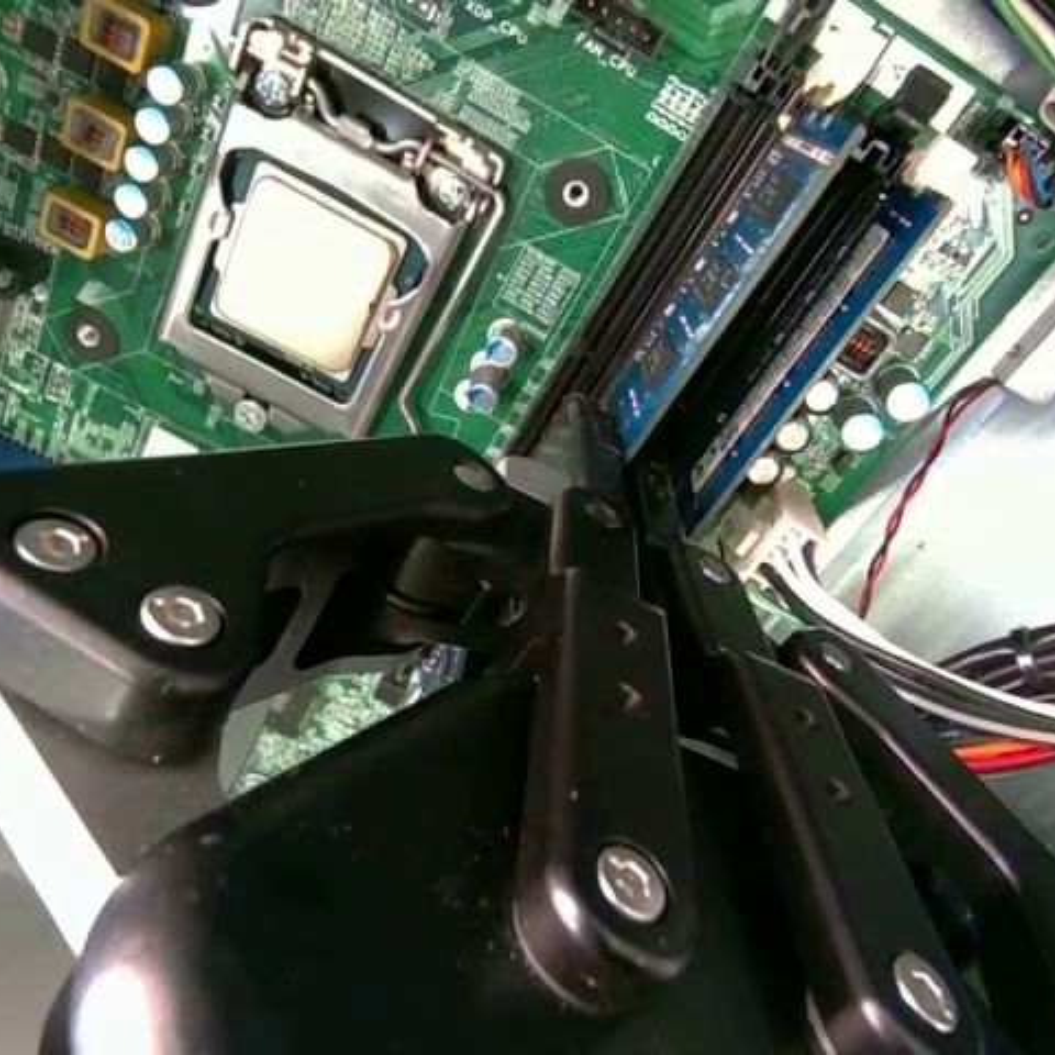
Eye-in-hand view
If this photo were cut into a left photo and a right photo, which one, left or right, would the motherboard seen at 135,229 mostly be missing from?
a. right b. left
a
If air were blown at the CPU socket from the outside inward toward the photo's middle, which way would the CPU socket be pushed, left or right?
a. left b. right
b
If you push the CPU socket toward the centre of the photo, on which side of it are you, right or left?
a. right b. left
b
